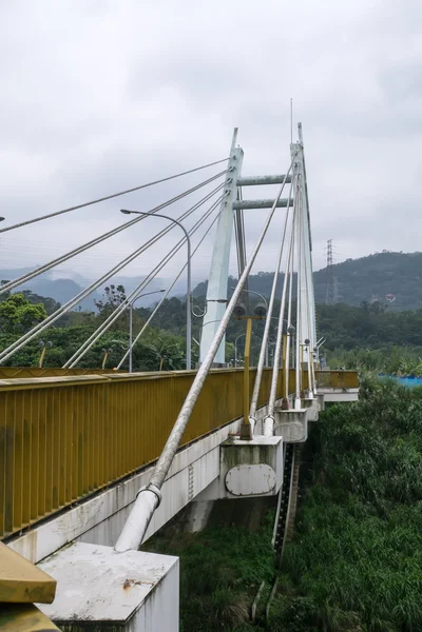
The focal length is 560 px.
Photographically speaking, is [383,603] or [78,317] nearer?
[383,603]

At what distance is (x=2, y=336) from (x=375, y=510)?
35.2 metres

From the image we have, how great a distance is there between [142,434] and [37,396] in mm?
2112

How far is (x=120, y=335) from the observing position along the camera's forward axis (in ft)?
152

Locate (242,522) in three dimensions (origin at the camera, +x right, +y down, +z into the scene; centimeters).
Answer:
(102, 677, 1834)

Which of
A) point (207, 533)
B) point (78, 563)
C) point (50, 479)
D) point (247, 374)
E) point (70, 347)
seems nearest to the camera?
point (78, 563)

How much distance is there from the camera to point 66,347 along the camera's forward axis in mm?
45531

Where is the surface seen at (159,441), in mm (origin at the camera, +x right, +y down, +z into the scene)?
(-562, 1386, 6172)

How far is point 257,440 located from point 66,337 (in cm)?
4166

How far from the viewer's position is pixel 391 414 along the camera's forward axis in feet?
93.9

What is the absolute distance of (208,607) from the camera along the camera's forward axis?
1302cm

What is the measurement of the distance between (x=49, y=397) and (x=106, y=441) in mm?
1058

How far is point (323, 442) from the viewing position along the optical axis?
25.1 m

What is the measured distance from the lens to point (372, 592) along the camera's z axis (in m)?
13.4

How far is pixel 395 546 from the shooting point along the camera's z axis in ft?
53.0

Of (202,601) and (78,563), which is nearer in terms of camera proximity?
(78,563)

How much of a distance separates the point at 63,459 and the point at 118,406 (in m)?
1.10

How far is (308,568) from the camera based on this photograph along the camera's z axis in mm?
15406

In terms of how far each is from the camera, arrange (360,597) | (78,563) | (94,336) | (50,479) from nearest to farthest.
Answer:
(78,563)
(50,479)
(94,336)
(360,597)

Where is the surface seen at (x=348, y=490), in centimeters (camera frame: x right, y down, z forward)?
(519, 658, 2116)

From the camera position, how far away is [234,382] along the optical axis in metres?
9.54

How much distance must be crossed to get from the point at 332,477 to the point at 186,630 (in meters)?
11.1

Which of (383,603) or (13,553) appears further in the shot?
(383,603)
